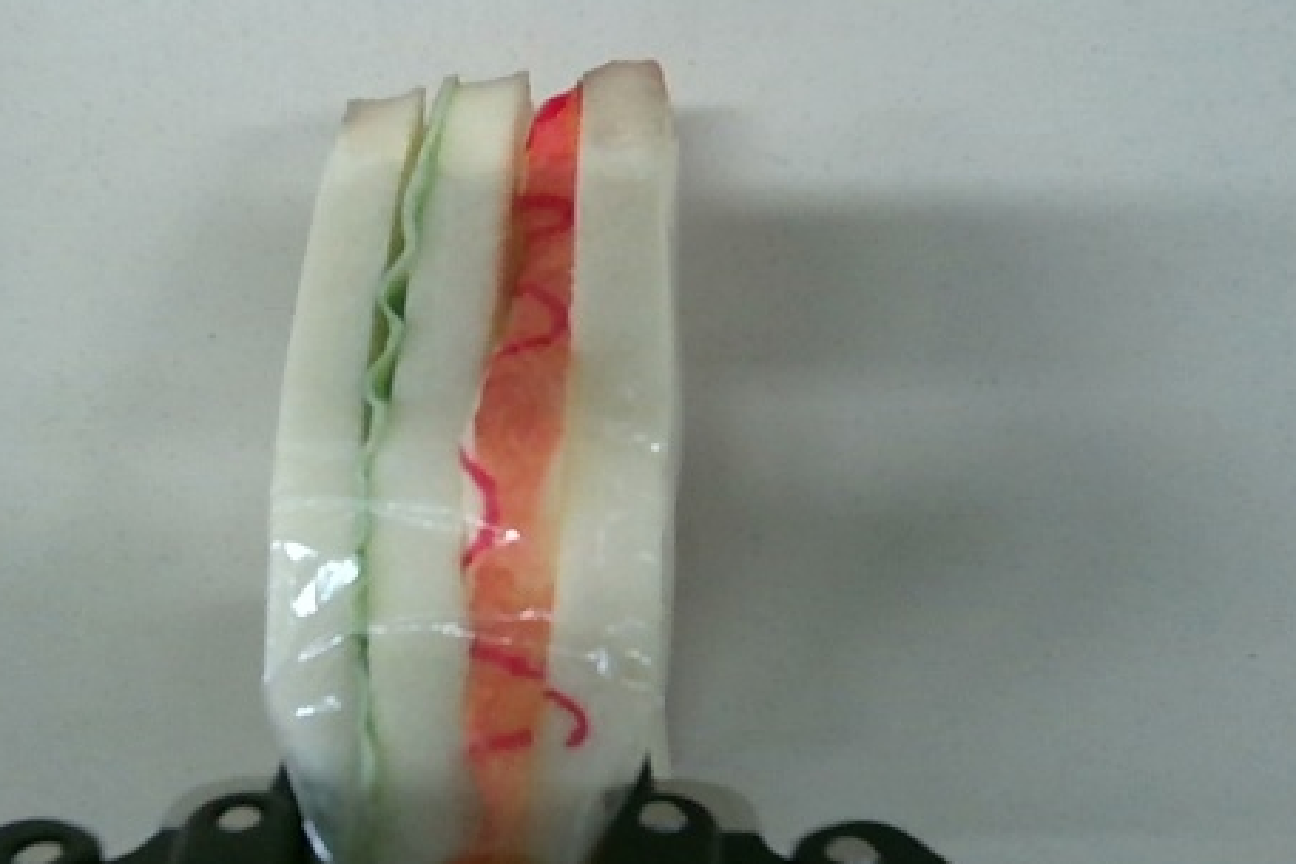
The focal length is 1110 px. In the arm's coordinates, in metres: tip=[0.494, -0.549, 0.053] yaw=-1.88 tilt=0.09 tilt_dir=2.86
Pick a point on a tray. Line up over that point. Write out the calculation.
Tray: at (1055, 21)
Where the gripper would land: (485, 728)
Offset right in the picture ~ 0.094 m
Offset up in the picture ~ 0.103 m
Picture right, in the arm's axes = (cos(yaw), sin(yaw)) = (cos(-1.88), sin(-1.88)) = (-0.304, -0.953)
Picture up, in the arm's axes = (-sin(yaw), cos(yaw)) = (0.953, -0.304)
Move = offset right * picture right + offset up * picture up = 0.094 * (-0.304, -0.953) + 0.103 * (0.953, -0.304) = (0.070, -0.121) m
Goal = tip + move = (0.494, -0.549) + (0.070, -0.121) = (0.564, -0.670) m
Length of the move = sqrt(0.070**2 + (-0.121)**2) = 0.140 m
Lined up already (within 0.02 m)? 0.140 >= 0.02, so no
